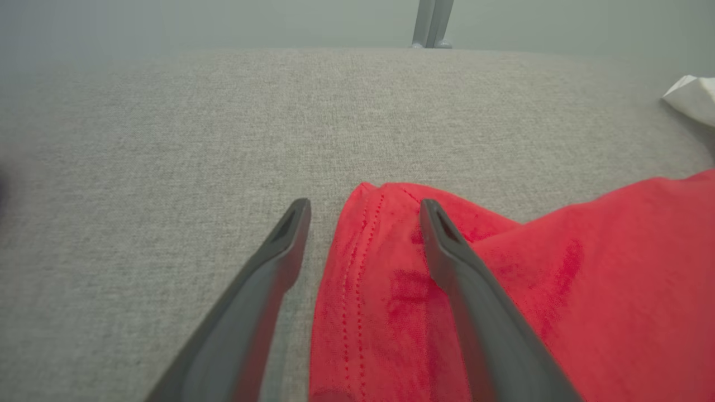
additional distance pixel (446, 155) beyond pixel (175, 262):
1.7 inches
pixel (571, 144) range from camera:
6.4 inches
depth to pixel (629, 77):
9.3 inches
